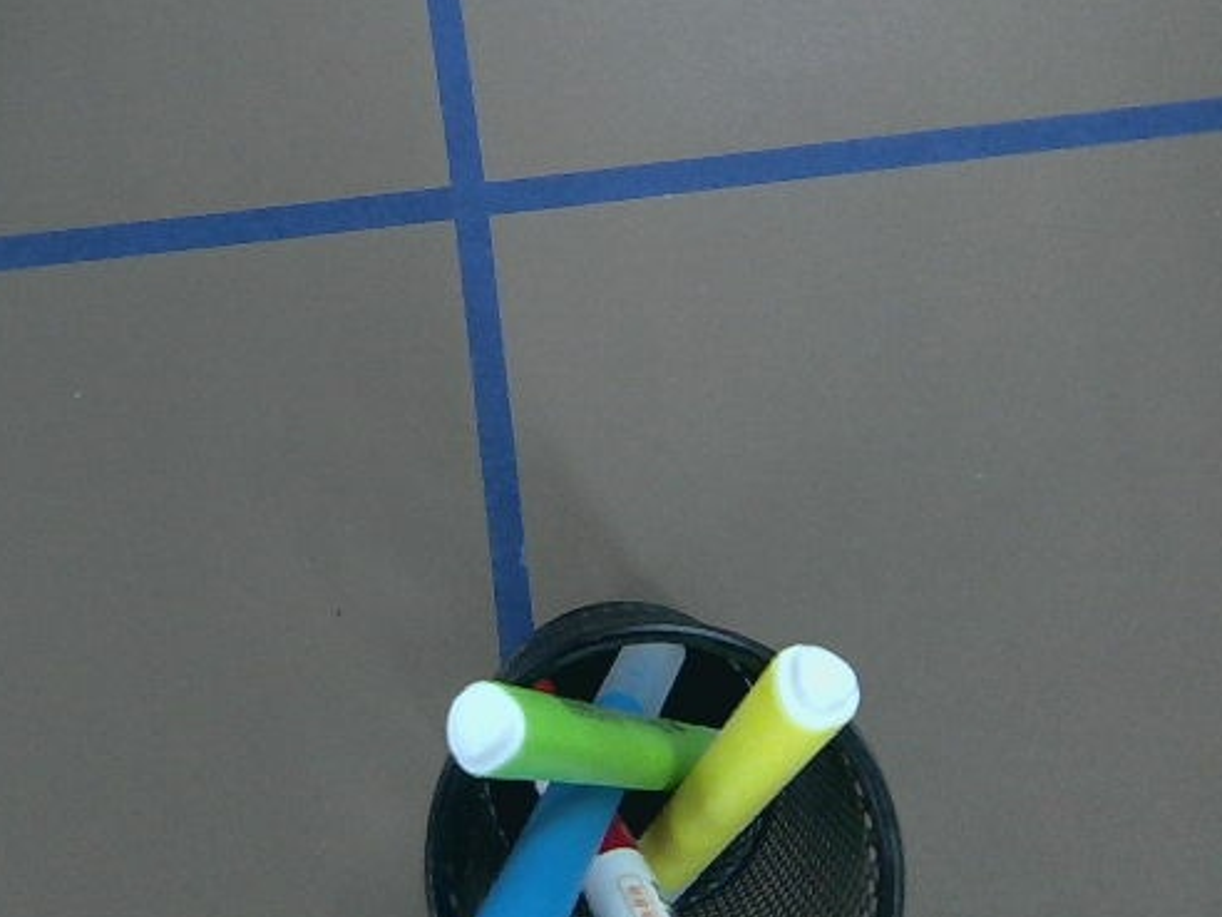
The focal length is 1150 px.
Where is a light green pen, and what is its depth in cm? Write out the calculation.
Location: (510, 734)
Endpoints: (569, 780), (585, 705)
Apparent span = sqrt((585 - 569)**2 + (780 - 705)**2) = 77 px
Actual span ~ 1.4 cm
Depth = focal length * actual span / apparent span = 1150 * 1.4 / 77 = 20.9 cm
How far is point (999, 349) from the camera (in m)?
0.328
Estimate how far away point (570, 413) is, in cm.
32.7
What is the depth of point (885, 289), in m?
0.331
